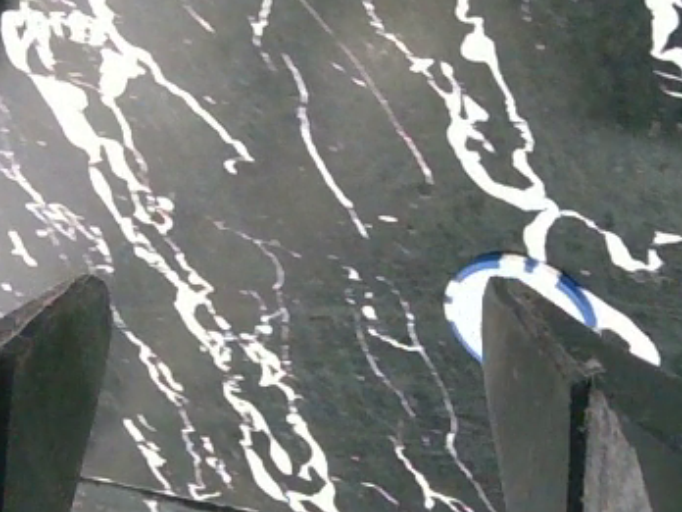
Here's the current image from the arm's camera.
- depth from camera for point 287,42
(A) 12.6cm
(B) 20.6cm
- (B)
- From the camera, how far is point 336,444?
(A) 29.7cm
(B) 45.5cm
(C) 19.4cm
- (A)
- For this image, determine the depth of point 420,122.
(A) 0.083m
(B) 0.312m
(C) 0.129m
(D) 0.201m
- (D)
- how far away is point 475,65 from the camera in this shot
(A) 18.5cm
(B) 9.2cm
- (A)
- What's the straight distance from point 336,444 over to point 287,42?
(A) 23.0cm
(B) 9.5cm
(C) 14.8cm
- (C)
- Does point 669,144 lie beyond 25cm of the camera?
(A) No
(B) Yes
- (A)
